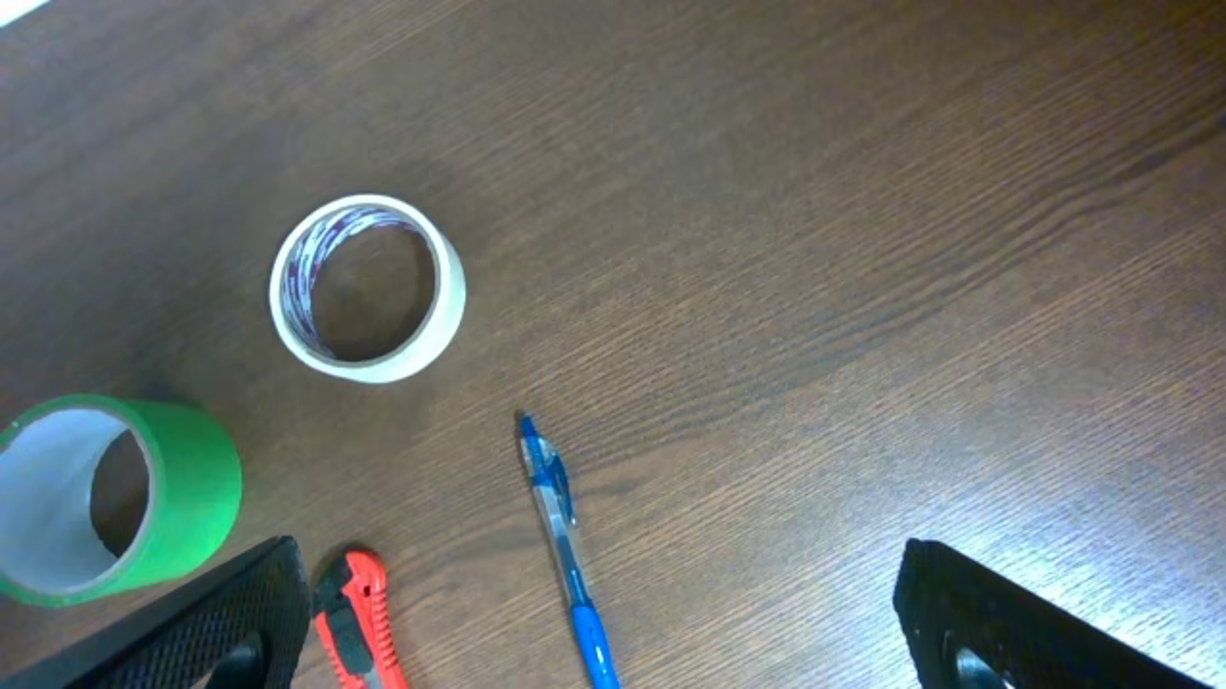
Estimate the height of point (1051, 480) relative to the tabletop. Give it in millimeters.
0

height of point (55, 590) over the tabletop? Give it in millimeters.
48

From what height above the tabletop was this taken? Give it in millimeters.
300

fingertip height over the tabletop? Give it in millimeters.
201

